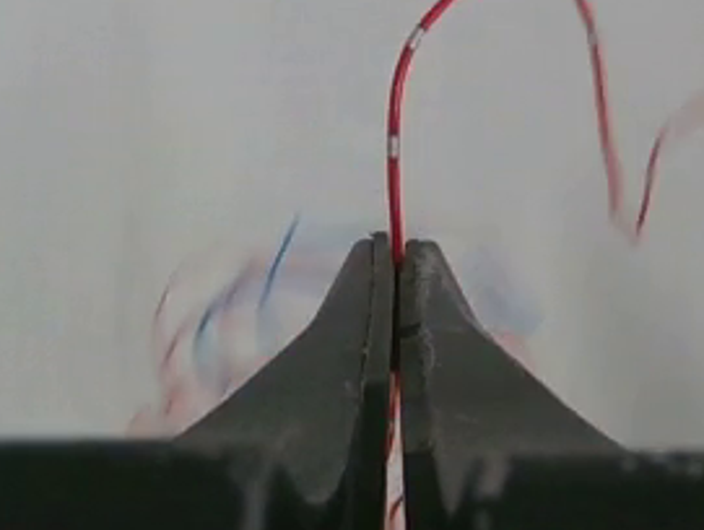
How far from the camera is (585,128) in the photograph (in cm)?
64.7

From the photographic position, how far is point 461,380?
93 mm

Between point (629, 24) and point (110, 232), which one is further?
point (629, 24)

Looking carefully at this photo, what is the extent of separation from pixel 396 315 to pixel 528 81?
559mm

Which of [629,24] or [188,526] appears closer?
[188,526]

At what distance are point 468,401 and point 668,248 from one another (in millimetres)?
581

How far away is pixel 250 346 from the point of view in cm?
54.6

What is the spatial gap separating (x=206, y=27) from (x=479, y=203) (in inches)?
7.61

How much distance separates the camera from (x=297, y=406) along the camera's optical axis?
8.8 cm

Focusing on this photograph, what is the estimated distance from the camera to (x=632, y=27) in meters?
0.683

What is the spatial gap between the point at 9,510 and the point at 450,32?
628 mm

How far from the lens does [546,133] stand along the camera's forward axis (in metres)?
0.637

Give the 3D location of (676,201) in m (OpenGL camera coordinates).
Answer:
(0.212, 0.042, -0.650)

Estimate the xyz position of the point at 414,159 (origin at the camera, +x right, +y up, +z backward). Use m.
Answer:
(0.038, 0.064, -0.605)

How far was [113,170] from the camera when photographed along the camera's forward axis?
21.75 inches

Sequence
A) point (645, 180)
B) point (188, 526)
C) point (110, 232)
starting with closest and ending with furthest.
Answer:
point (188, 526), point (110, 232), point (645, 180)

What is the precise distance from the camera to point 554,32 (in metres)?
0.662

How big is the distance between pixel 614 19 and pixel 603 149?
0.103 metres

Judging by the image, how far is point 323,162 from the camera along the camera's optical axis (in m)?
0.588

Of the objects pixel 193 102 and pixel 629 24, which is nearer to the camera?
pixel 193 102

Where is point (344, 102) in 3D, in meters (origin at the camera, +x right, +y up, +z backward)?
(-0.004, 0.098, -0.603)

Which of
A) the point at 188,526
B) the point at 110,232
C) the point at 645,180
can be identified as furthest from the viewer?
the point at 645,180

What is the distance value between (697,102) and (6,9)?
44.7cm
